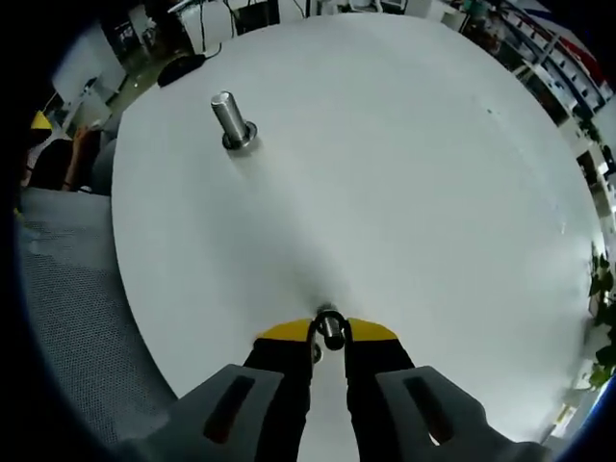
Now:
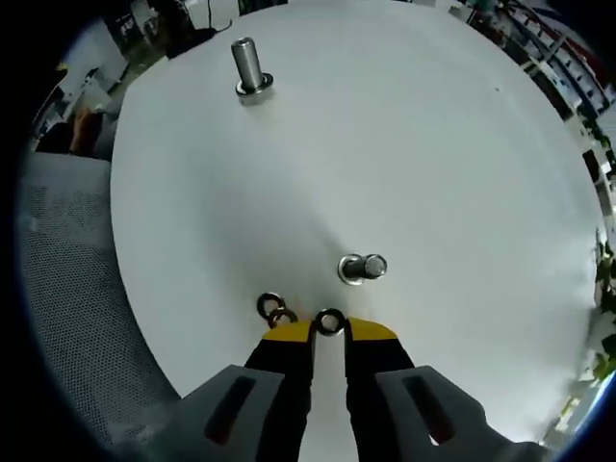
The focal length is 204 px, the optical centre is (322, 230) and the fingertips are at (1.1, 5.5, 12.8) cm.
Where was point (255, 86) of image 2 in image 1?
[240, 137]
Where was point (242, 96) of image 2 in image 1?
[228, 149]
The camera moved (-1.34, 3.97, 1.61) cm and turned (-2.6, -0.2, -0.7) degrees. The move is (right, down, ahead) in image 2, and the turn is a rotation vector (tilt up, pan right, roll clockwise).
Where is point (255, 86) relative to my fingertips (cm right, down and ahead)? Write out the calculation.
In image 1: (240, 137)
Lens distortion: too large to triangulate
Depth by eye ≈ 13.8 cm
Right of the camera ≈ -5.8 cm
Down from the camera ≈ -12.6 cm
From the fingertips = (right, down, depth) - fingertips = (-5.8, -12.6, 13.8) - (1.1, 5.5, 12.8) = (-6.9, -18.1, 1.0) cm
Between the fingers? no
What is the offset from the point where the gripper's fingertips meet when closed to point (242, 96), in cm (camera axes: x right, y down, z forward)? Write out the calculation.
In image 1: (228, 149)
Lens distortion: too large to triangulate
Depth by eye ≈ 14.3 cm
Right of the camera ≈ -7.2 cm
Down from the camera ≈ -12.0 cm
From the fingertips = (right, down, depth) - fingertips = (-7.2, -12.0, 14.3) - (1.1, 5.5, 12.8) = (-8.3, -17.5, 1.5) cm
Between the fingers? no
